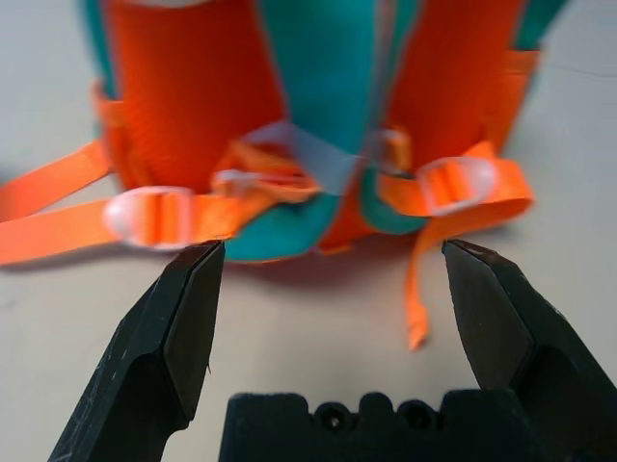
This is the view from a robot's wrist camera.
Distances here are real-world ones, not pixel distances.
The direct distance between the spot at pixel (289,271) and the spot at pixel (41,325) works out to 15.0cm.
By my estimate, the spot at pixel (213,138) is 19.1cm from the camera.
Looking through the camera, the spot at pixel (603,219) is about 30.3cm away.
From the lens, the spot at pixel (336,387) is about 21.0cm away.
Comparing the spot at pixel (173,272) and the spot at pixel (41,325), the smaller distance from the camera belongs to the spot at pixel (173,272).
